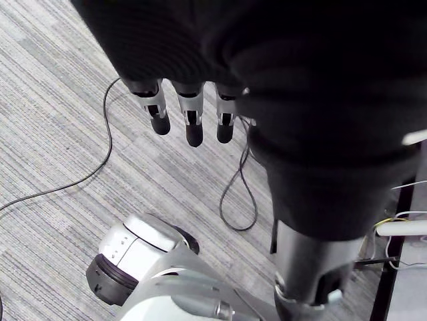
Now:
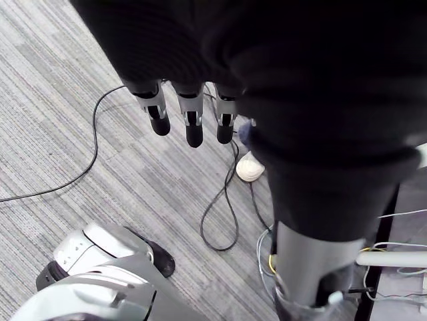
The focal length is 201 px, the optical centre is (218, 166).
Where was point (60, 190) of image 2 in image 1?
[82, 183]
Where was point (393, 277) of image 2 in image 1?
[416, 246]
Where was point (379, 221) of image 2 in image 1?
[399, 191]
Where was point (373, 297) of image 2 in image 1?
[397, 266]
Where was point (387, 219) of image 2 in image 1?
[408, 188]
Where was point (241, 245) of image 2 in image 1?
[261, 224]
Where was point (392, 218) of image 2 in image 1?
[413, 187]
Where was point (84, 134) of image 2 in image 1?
[97, 126]
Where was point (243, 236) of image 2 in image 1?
[262, 215]
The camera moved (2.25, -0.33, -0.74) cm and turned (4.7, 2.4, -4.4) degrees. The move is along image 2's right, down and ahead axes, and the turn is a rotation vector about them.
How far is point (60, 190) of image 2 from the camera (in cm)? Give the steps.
Same point in image 1: (82, 183)
Lens distortion: small
Without the rotation = (82, 183) rotated by (-4.7, -2.4, 4.4) degrees = (67, 189)
Parallax in x = 67 − 60 = 7 px, too small to triangulate
Depth ≈ 52.4 cm
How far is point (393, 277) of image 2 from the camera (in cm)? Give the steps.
Same point in image 1: (416, 246)
Lens distortion: small
Without the rotation = (416, 246) rotated by (-4.7, -2.4, 4.4) degrees = (400, 277)
Parallax in x = 400 − 393 = 7 px, too small to triangulate
Depth ≈ 74.5 cm
